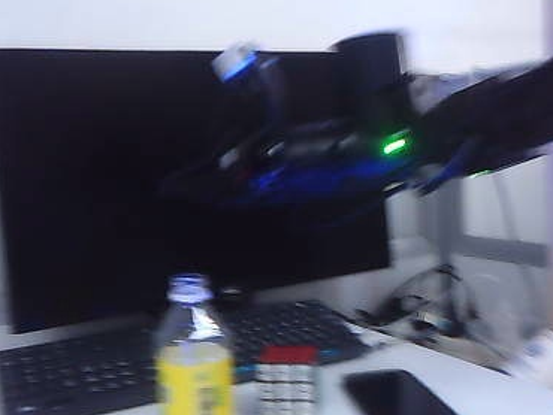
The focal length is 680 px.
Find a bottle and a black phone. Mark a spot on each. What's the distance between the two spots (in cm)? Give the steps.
Bottle: pixel (192, 341), depth: about 55.8 cm
Black phone: pixel (401, 408), depth: about 68.5 cm
Difference in the image plane: about 21.7 cm
Depth difference = 68.5 - 55.8 = 12.7 cm
Distance = sqrt(difference in the image plane^2 + depth difference^2) = sqrt(21.7^2 + 12.7^2) = 25.1 cm
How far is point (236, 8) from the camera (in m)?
1.09
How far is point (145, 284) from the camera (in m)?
0.87
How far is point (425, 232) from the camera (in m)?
1.25
